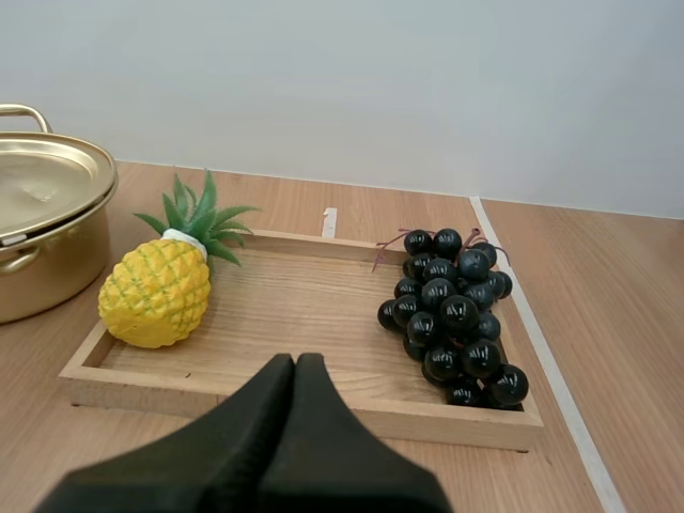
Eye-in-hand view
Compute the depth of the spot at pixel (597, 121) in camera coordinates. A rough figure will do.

0.43 m.

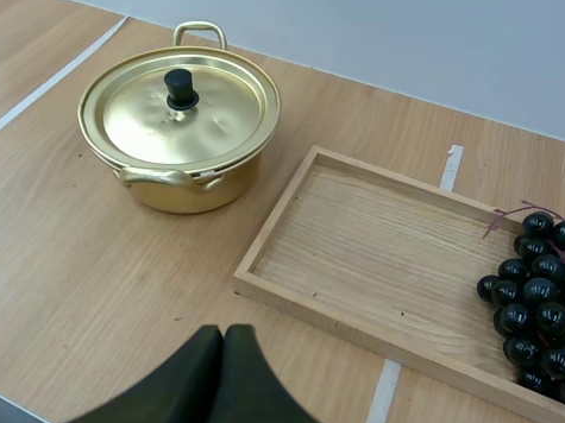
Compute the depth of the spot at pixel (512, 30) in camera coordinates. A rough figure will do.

0.43 m.

